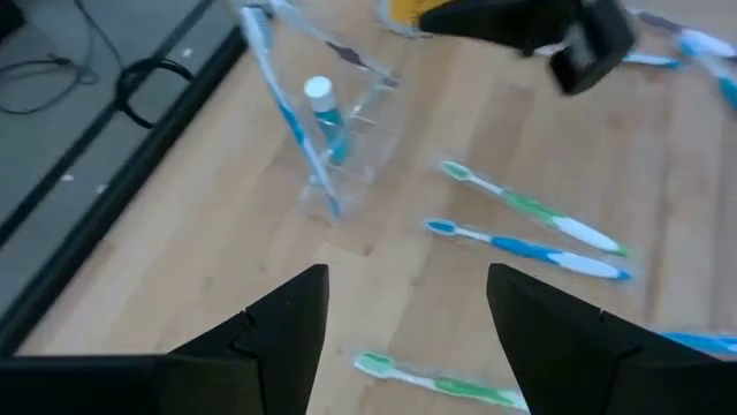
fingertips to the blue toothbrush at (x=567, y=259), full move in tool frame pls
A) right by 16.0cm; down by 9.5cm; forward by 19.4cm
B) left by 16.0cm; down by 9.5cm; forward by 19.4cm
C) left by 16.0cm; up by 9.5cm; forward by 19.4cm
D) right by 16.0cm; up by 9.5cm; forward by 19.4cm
A
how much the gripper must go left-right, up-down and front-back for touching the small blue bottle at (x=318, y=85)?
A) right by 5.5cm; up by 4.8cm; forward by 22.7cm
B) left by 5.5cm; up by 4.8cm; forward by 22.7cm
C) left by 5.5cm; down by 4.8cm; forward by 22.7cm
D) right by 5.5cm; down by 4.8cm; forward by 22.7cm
B
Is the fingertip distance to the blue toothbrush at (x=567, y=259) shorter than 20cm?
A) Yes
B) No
B
